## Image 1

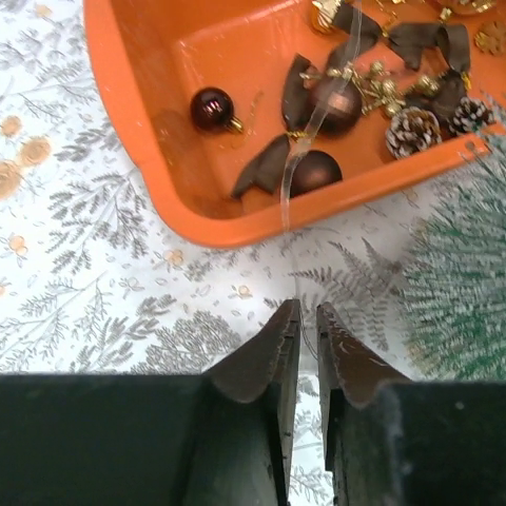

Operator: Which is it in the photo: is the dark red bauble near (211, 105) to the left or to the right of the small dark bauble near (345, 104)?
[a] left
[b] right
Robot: a
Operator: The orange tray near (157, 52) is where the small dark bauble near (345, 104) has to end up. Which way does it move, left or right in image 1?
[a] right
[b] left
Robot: b
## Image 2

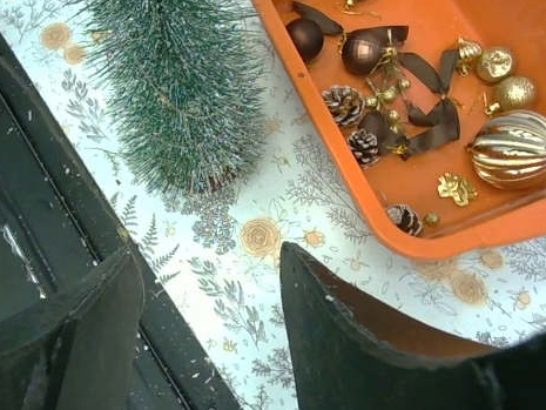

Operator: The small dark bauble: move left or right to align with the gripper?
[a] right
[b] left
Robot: b
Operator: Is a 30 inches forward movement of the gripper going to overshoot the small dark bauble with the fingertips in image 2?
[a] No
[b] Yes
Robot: b
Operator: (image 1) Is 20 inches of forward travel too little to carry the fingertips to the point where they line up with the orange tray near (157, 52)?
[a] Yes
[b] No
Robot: b
